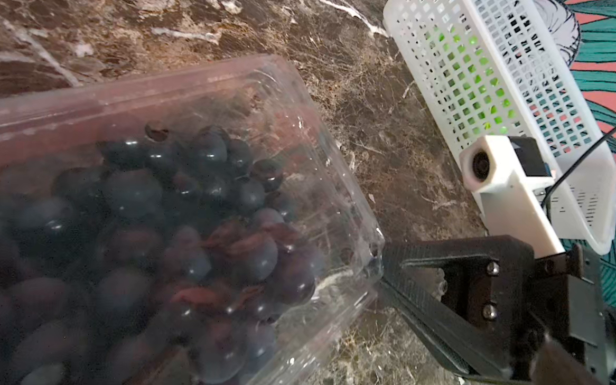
Which one is less deep in the scene, the spot at 325,140 or the spot at 518,159?
I'd say the spot at 518,159.
Relative to the camera, is the basket at 492,46 farther off than the spot at 510,306? Write 1 for yes and 0 for no.
1
What is the distance between the camera and the spot at 365,35?
I'd estimate 36.4 centimetres.
Would you say the spot at 374,177 is behind the spot at 167,10, depth-wise, from the camera's view? Write 1 for yes and 0 for no.
1
how far away is the spot at 19,33 from the camera in this shot
18.6 centimetres, roughly.
So how far is the spot at 19,33 from the spot at 510,306?
~26.2 centimetres
